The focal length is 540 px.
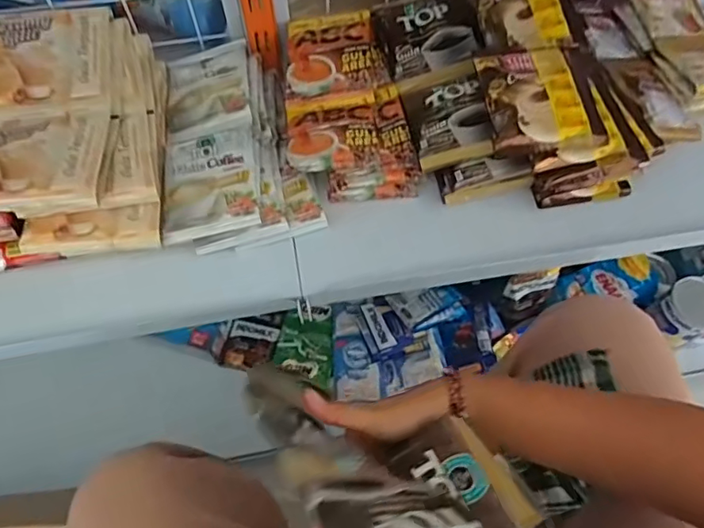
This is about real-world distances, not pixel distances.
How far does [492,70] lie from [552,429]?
298 millimetres

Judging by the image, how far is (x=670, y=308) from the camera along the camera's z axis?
71.5cm

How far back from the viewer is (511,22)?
1.635ft

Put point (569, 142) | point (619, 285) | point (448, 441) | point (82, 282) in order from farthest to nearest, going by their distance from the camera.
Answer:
point (619, 285), point (82, 282), point (569, 142), point (448, 441)

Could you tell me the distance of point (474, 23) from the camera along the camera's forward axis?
0.521 meters

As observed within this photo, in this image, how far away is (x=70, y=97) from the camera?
1.565 feet

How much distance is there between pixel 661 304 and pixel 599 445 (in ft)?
1.553

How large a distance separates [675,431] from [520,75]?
29.6cm

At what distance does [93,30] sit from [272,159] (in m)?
0.199

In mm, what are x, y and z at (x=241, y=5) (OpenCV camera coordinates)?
(-105, -246, 512)

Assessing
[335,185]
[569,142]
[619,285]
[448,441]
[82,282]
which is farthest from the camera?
[619,285]

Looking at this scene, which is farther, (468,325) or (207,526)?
(468,325)

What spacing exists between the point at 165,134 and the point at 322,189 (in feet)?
0.516

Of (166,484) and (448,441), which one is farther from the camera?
(166,484)

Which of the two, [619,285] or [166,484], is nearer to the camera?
[166,484]

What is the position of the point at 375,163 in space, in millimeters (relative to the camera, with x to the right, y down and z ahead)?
(20, -85, 457)

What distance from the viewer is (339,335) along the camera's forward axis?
82.5 cm

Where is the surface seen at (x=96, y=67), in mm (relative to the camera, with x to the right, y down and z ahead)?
(-230, -177, 485)

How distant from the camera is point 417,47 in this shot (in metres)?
0.528

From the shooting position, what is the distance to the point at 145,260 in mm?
655

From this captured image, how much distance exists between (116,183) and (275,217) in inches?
5.30

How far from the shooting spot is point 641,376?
486 millimetres

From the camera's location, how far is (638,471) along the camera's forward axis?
1.099 ft
